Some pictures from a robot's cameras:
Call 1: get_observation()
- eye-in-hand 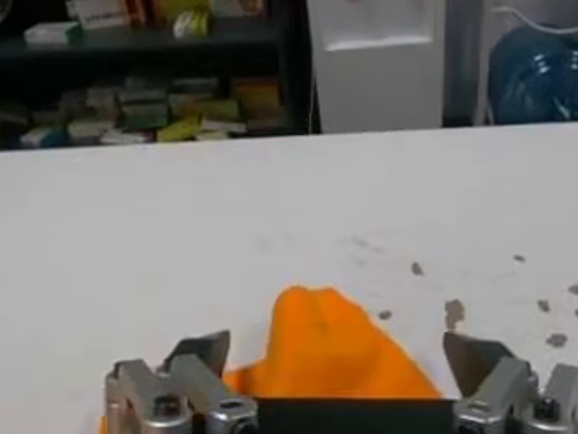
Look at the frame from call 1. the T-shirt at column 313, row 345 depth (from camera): 22.7 cm
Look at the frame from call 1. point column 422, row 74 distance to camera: 131.7 cm
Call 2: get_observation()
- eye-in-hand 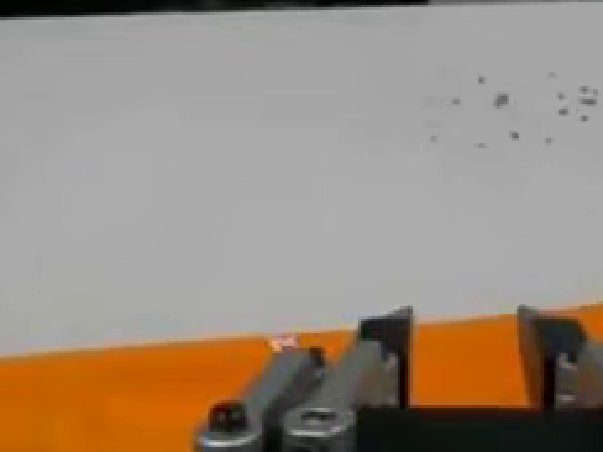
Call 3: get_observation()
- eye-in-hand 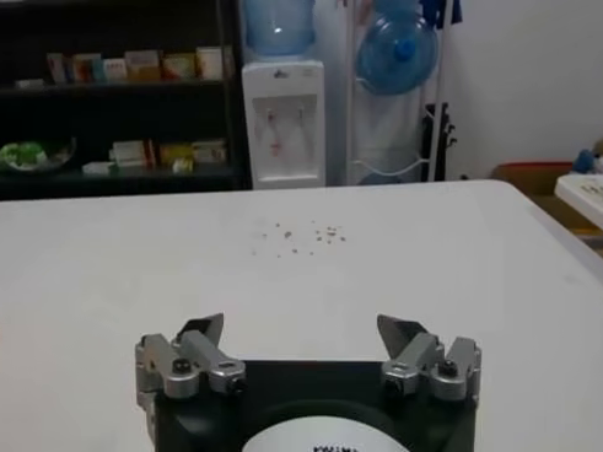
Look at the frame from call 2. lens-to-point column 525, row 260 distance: 38.3 cm
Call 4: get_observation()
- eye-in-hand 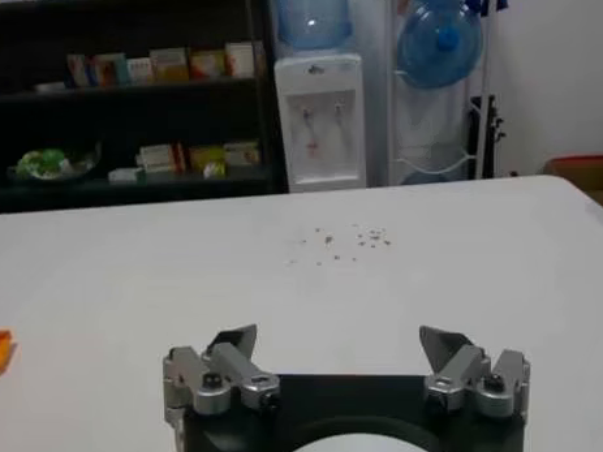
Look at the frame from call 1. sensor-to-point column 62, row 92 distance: 179.9 cm
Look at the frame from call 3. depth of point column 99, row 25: 170.0 cm
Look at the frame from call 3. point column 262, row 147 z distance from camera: 157.1 cm
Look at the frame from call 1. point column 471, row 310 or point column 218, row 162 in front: point column 471, row 310
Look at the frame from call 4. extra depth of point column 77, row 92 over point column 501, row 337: 133.6 cm
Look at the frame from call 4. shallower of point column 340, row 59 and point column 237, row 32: point column 340, row 59
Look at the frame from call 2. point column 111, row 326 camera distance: 40.3 cm
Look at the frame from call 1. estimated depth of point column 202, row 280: 28.0 cm
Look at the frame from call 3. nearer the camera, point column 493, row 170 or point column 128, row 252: point column 128, row 252
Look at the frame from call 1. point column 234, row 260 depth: 28.8 cm
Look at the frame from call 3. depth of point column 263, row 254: 47.0 cm
